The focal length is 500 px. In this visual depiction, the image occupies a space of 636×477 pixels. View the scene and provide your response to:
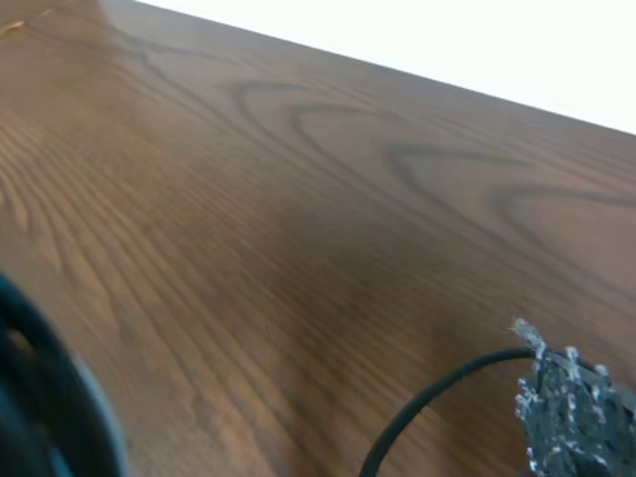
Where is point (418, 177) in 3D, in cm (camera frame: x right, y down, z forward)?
(7.4, -4.6, 38.8)

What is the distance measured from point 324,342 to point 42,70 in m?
0.577

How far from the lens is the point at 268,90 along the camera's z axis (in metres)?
0.506

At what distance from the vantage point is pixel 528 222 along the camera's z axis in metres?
0.345

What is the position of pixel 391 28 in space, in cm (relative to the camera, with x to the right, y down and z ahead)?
(6.7, -19.4, 46.6)

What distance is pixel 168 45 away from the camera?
0.617 metres

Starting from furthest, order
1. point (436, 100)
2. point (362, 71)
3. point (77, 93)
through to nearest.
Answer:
point (77, 93), point (362, 71), point (436, 100)

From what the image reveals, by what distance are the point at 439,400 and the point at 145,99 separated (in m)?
0.438

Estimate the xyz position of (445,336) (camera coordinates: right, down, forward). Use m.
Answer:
(0.072, 0.056, 0.296)

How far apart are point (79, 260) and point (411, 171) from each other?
0.883ft

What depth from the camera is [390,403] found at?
273 millimetres

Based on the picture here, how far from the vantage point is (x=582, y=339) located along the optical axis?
0.937 ft

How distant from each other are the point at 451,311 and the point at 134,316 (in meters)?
0.206

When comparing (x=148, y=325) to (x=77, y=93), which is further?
(x=77, y=93)

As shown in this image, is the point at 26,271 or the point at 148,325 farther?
the point at 26,271

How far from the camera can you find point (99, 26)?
2.291ft

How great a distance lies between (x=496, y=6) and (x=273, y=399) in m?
0.328

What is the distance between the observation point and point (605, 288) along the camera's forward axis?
0.997ft

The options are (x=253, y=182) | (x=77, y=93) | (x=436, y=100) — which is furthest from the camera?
(x=77, y=93)

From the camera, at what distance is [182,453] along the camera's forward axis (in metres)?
0.267

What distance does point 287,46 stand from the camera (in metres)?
0.561

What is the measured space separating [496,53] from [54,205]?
399mm

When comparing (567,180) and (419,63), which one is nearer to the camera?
(567,180)
